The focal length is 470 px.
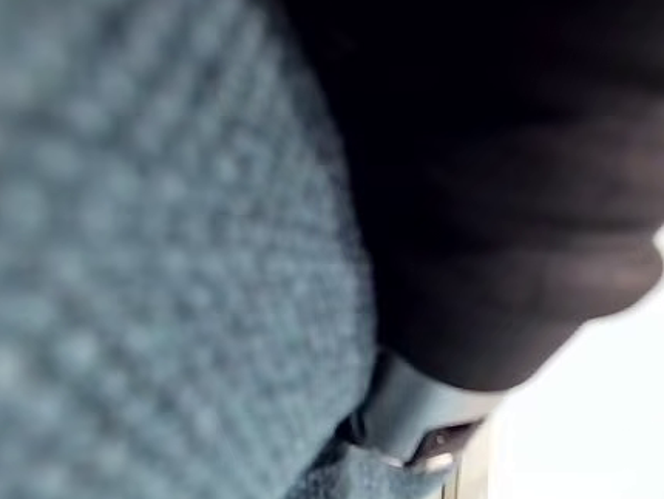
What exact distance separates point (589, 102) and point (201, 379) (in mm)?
49

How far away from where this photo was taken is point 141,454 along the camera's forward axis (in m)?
0.036

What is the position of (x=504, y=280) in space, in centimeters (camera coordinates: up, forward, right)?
(-0.4, 6.1, 2.3)

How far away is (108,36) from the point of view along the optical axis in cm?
3.6

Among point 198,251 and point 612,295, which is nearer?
point 198,251

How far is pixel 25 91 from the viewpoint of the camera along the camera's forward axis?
32mm

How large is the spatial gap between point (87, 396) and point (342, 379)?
1.27 inches

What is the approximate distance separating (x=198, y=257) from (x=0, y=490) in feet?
0.072

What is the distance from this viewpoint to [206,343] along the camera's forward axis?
42 millimetres

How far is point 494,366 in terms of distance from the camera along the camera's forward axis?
0.223 ft

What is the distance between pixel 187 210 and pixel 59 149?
10 mm

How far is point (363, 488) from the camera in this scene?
0.208 ft

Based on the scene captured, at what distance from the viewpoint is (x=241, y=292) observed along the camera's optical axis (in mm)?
46

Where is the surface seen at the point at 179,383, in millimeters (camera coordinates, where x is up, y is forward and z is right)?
(-12, 39, -13)

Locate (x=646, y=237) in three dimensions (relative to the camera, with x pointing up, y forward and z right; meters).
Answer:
(0.001, 0.061, 0.041)

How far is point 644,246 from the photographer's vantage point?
6.2 centimetres

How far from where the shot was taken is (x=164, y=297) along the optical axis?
0.127ft

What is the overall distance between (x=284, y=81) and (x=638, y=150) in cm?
4.0

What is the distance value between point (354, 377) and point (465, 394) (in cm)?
2.0
